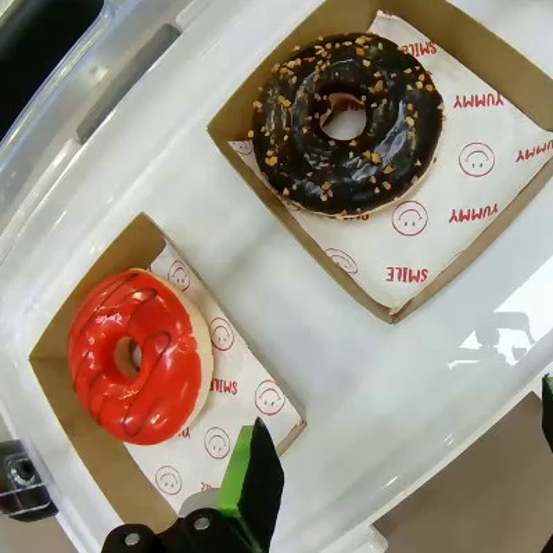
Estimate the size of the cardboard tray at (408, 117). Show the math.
Real span ≈ 14.3 cm
Opposite edges: (296, 238), (489, 31)
Apparent span = √((489 − 296)² + (238 − 31)²) = 283 px
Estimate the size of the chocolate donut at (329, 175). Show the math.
Real span ≈ 9.3 cm
Opposite edges: (259, 166), (430, 81)
Apparent span = √((430 − 259)² + (166 − 81)²) = 191 px
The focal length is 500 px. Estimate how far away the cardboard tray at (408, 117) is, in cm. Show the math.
Distance = focal length × real span / apparent span = 500 × 14.3 / 283 = 25.3 cm
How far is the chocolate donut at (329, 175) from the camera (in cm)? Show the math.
Distance = focal length × real span / apparent span = 500 × 9.3 / 191 = 24.3 cm
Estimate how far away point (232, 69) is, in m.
0.28
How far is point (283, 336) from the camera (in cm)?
25.2
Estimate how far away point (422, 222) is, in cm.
24.5
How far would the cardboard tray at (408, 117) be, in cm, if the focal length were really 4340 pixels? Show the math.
Distance = focal length × real span / apparent span = 4340 × 14.3 / 283 = 219.3 cm
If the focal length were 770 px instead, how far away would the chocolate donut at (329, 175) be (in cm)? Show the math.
Distance = focal length × real span / apparent span = 770 × 9.3 / 191 = 37.5 cm
